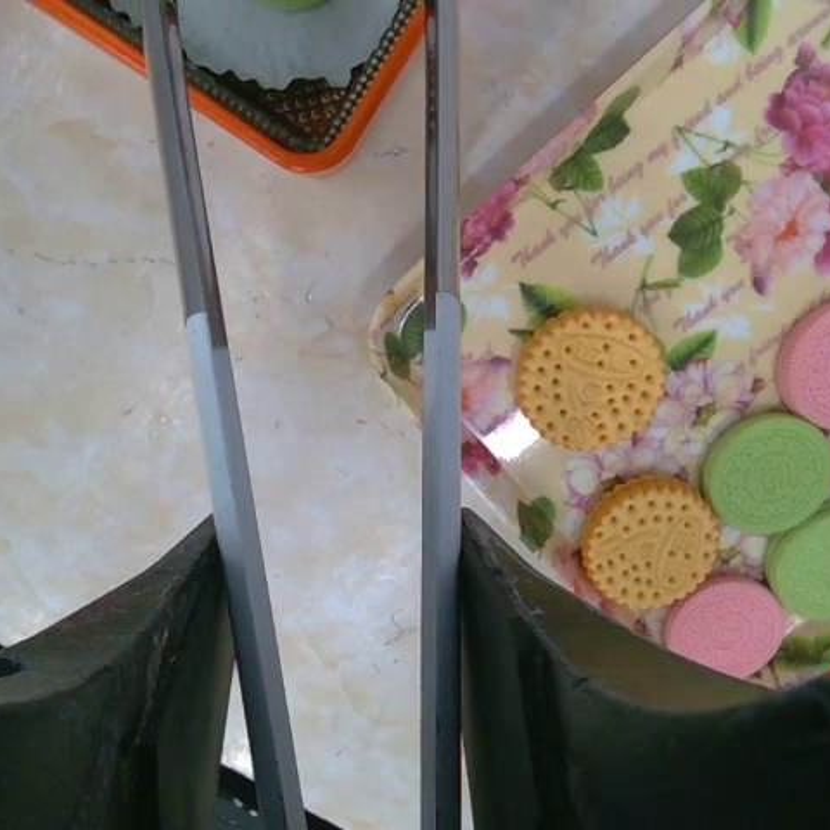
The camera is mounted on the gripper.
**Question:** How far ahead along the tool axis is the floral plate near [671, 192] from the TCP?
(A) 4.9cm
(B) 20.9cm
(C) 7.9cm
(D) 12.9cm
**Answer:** (D) 12.9cm

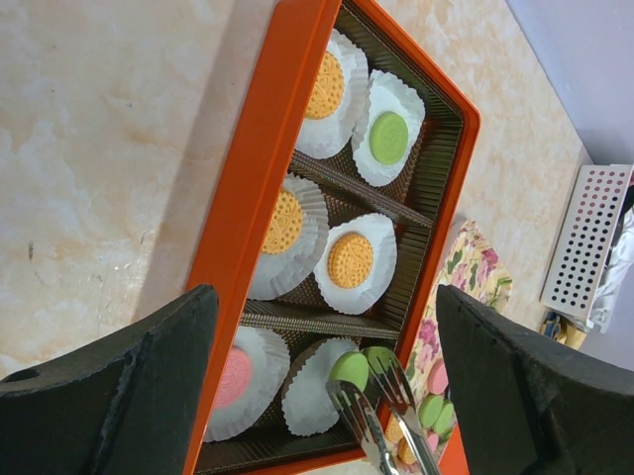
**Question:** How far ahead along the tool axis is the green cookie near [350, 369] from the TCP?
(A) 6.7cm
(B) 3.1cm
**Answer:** (A) 6.7cm

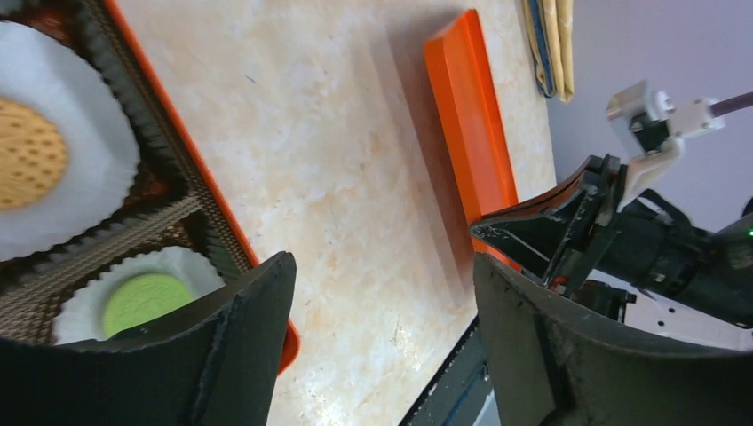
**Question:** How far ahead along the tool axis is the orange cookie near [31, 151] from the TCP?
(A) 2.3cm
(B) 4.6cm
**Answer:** (B) 4.6cm

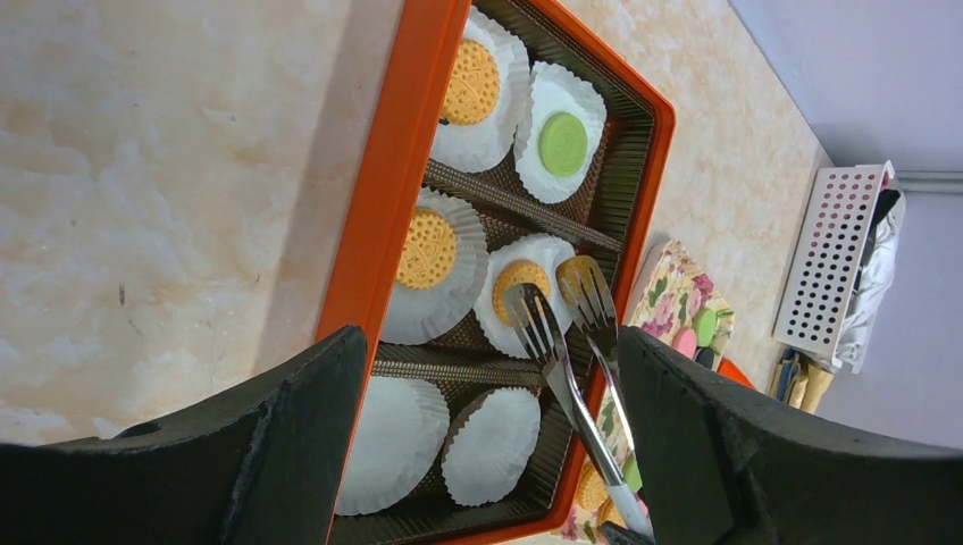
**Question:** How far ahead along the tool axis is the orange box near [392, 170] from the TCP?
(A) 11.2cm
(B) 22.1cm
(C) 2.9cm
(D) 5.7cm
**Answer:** (A) 11.2cm

